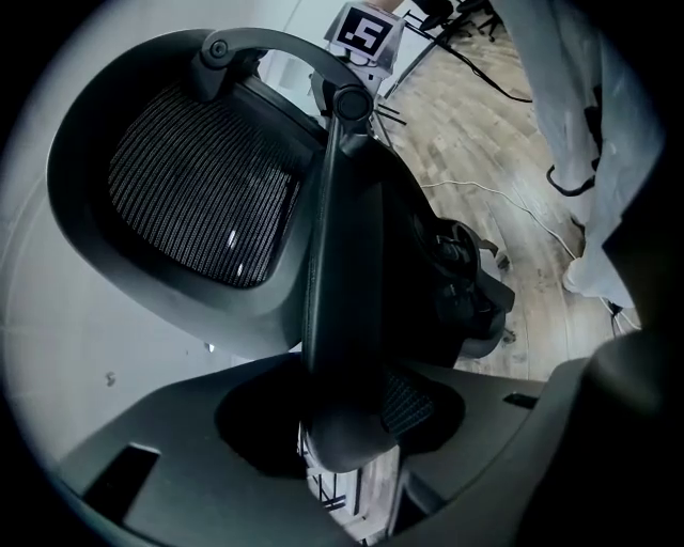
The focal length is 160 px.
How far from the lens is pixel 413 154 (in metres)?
1.37

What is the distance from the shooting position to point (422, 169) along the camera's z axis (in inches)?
49.19

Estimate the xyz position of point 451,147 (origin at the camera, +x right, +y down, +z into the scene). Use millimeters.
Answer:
(903, -1043, 982)

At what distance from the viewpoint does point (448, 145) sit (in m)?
1.01

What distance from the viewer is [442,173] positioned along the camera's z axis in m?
1.06

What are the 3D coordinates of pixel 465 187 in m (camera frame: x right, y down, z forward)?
(0.859, -0.602, 0.887)

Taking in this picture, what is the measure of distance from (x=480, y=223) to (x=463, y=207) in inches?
7.11

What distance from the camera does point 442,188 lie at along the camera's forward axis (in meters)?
1.05

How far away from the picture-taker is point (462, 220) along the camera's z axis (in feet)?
2.98

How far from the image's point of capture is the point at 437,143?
1.11 metres

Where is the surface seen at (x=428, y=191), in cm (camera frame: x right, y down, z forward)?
(72.1, -69.0, 118.5)

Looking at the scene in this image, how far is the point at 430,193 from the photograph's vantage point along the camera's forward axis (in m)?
1.16

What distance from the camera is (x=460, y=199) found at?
36.38 inches
